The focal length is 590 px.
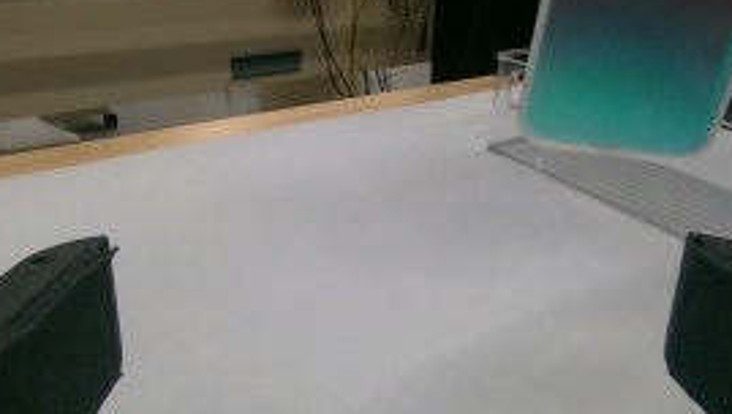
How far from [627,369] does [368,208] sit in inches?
6.82

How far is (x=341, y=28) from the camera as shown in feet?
5.29

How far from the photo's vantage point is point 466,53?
1.49m

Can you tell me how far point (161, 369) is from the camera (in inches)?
9.19

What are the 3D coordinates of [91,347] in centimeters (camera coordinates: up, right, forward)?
(-1.9, -3.8, 7.8)

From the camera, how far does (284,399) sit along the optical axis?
225 millimetres

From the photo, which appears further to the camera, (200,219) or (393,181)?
(393,181)

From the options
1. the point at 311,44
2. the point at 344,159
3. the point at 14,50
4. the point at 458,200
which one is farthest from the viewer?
the point at 311,44

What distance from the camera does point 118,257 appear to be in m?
0.30

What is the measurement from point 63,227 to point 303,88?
1.36 m

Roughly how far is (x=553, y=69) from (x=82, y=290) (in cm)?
19.6

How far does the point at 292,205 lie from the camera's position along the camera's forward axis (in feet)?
1.21

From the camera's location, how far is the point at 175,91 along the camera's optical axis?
145.3cm

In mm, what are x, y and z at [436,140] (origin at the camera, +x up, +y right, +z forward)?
(53, 56, 484)

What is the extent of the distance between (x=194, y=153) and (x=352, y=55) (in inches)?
51.33

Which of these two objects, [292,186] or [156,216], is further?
[292,186]

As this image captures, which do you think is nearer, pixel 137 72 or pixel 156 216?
pixel 156 216

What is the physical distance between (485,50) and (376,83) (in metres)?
0.40

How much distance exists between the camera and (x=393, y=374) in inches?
9.49

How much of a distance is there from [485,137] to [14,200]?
0.35 m

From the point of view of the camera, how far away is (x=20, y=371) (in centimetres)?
6.3

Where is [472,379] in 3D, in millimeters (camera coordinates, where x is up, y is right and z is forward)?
(-70, 43, 241)

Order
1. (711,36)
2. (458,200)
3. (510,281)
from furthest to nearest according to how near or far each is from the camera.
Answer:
(458,200) > (510,281) > (711,36)
